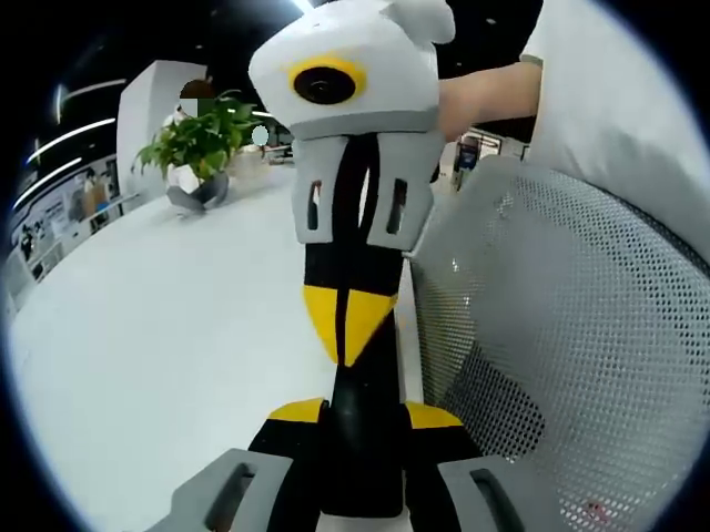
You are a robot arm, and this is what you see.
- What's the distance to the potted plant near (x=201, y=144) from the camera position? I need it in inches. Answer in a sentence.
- The potted plant near (x=201, y=144) is at a depth of 15.2 inches.
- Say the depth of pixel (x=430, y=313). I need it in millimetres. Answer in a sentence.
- From the lens, pixel (x=430, y=313) is about 206 millimetres away.
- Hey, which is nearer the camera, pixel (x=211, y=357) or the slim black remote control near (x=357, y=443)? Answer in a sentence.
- Comparing pixel (x=211, y=357) with the slim black remote control near (x=357, y=443), the nearer to the camera is the slim black remote control near (x=357, y=443).
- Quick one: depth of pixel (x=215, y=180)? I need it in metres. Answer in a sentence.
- The distance between the lens and pixel (x=215, y=180) is 0.457 metres.
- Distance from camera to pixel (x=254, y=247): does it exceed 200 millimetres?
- yep
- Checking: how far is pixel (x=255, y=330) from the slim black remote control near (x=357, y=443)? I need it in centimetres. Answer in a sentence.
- Taking depth into account, pixel (x=255, y=330) and the slim black remote control near (x=357, y=443) are 12.3 centimetres apart.
